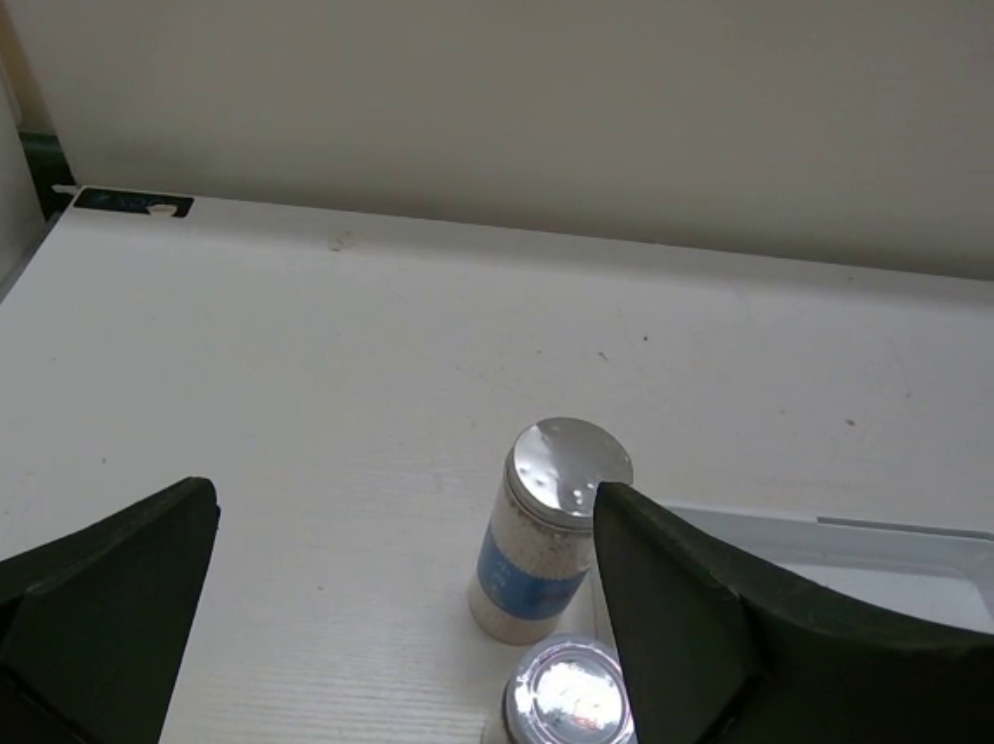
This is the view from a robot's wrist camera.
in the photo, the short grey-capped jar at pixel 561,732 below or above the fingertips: below
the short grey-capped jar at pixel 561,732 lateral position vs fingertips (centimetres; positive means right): 6
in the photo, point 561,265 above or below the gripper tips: above
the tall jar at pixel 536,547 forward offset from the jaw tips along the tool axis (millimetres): 77
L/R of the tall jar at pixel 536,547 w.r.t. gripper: right
